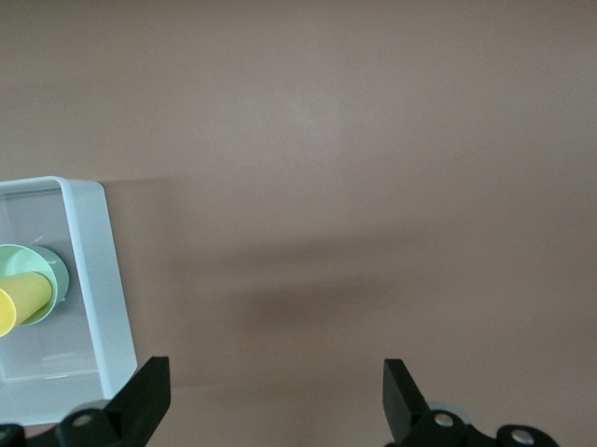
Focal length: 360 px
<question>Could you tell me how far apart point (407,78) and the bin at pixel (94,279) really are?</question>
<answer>50.3 cm</answer>
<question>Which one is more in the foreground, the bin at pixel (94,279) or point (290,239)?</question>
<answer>The bin at pixel (94,279)</answer>
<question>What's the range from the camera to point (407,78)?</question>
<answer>50.2 cm</answer>
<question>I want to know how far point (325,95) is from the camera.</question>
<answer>50.6 cm</answer>
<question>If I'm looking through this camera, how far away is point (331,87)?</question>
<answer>50.4 cm</answer>
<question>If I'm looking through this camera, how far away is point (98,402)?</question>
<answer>48.6 cm</answer>
